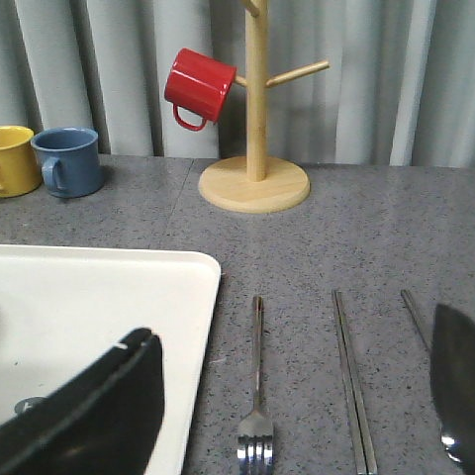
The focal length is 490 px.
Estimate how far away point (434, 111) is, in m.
0.711
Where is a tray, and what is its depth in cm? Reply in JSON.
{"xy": [54, 306], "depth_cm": 44.1}
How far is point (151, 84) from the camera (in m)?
0.709
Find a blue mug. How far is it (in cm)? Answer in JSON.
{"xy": [66, 150], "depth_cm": 58.1}
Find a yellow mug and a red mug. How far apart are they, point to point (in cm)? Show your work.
Yellow mug: pixel (9, 172), depth ≈ 59.2 cm
Red mug: pixel (200, 81), depth ≈ 57.0 cm
Difference across the image ≈ 25.6 cm
Depth difference = 59.2 − 57.0 = 2.2 cm
Total distance = √(difference across the image² + depth difference²) = √(25.6² + 2.2²) = 25.7 cm
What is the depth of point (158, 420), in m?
0.112
